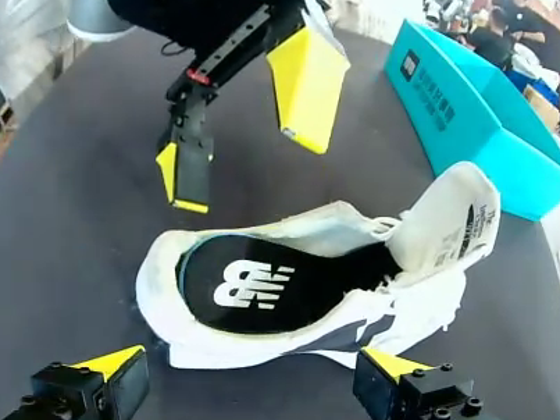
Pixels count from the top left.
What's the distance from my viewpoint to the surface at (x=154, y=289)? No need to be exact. 14 centimetres or so.
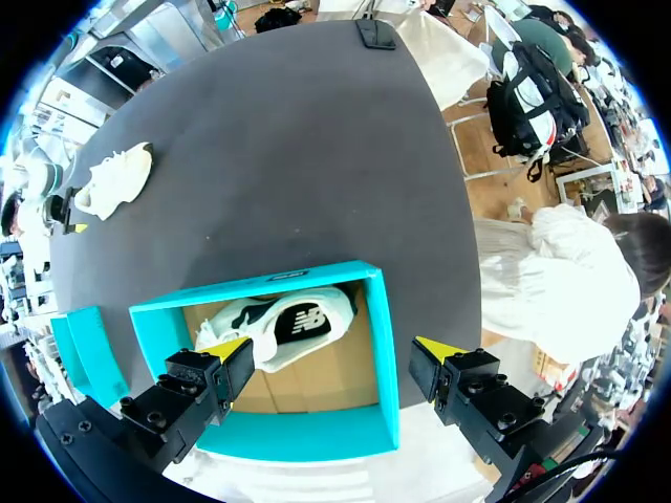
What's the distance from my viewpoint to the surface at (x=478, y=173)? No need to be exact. 111 centimetres or so.
